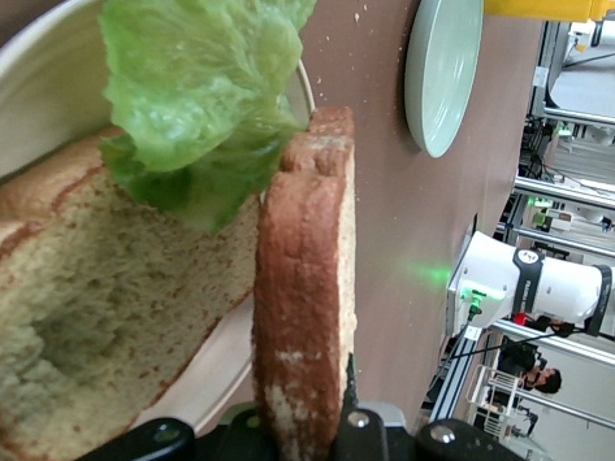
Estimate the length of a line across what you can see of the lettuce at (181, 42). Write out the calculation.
Real span ≈ 6.3 cm
Edge pixels: (101, 31), (299, 58)
Span in pixels = √((299 - 101)² + (58 - 31)²) = 200 px
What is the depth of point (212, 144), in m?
0.15
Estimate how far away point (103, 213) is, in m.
0.15
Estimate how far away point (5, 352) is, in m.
0.13
